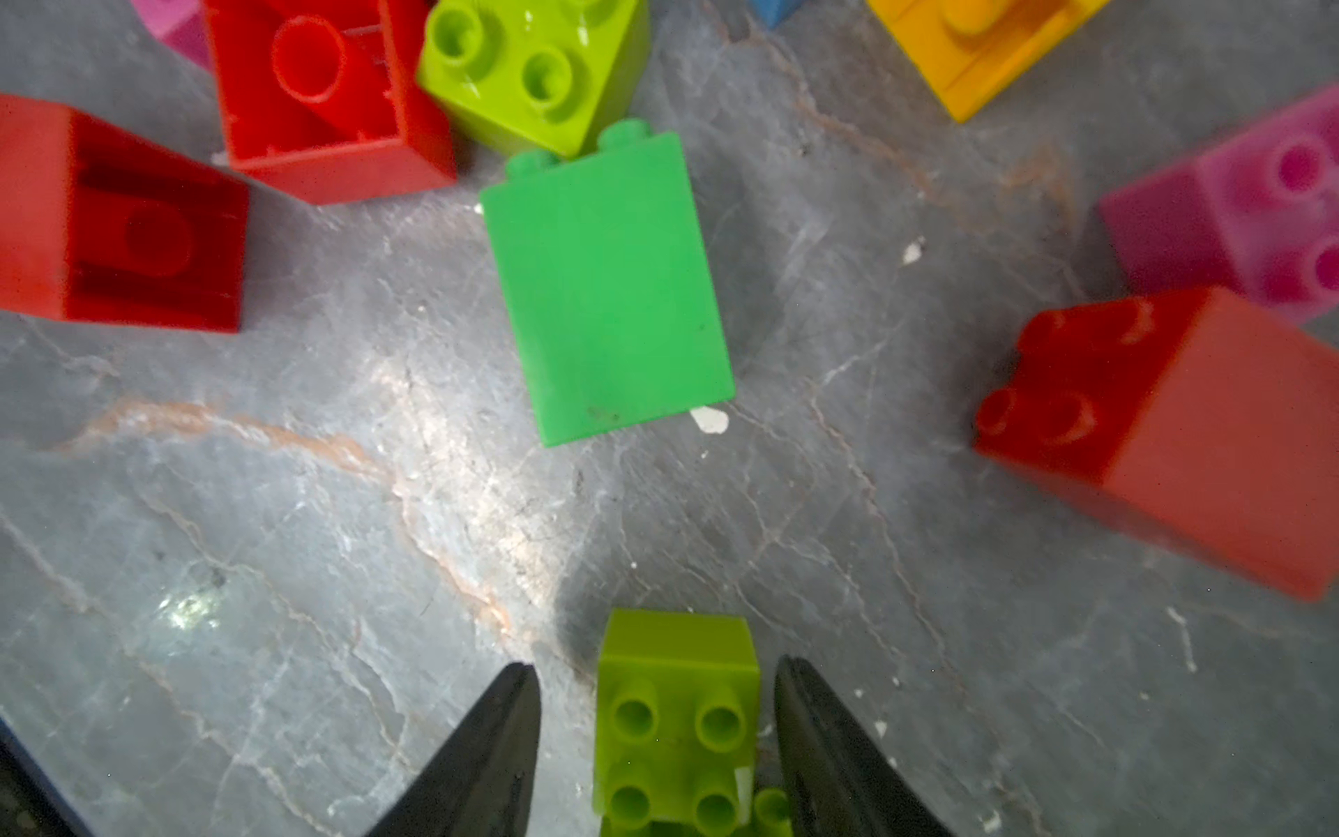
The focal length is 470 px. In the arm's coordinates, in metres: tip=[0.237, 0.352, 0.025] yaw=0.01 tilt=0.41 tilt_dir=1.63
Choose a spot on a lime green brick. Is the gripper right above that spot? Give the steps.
Lime green brick: at (678, 716)
Going straight down, the gripper lands at: (658, 683)
Gap right in the picture: about 0.004 m
Gap up in the picture: about -0.003 m
Picture right, in the arm's axes = (cos(yaw), sin(yaw)) = (cos(0.01), sin(0.01)) = (1.000, 0.010)
Picture up, in the arm's axes = (-sin(yaw), cos(yaw)) = (-0.010, 1.000)
Move = gap right * picture right + gap up * picture up = 0.004 * (1.000, 0.010) + (-0.003) * (-0.010, 1.000) = (0.004, -0.003) m
New position = tip + move = (0.237, 0.352) + (0.004, -0.003) = (0.241, 0.349) m
Distance to move = sqrt(0.004^2 + (-0.003)^2) = 0.005 m
Lined up (within 0.02 m)? 0.005 < 0.02, so yes
